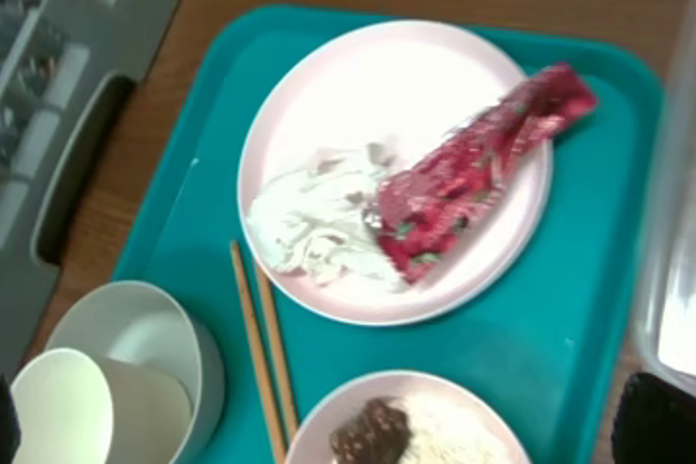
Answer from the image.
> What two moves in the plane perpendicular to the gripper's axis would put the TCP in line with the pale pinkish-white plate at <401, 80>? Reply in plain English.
In the end effector's frame, pointing the fingers straight at the pale pinkish-white plate at <401, 80> calls for a shift of 5.4 centimeters to the right and 3.9 centimeters down.
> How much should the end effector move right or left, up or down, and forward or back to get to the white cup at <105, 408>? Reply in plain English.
Should be 10.1 centimeters to the left, 15.9 centimeters down and 15.7 centimeters forward.
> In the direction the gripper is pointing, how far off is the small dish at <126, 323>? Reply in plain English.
That'd be 25.9 centimeters.
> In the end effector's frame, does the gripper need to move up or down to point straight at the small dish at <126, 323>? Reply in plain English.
For pointing at the small dish at <126, 323>, the required vertical shift in the gripper's frame is down.
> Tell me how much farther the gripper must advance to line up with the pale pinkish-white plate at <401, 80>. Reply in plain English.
31.6 centimeters forward.
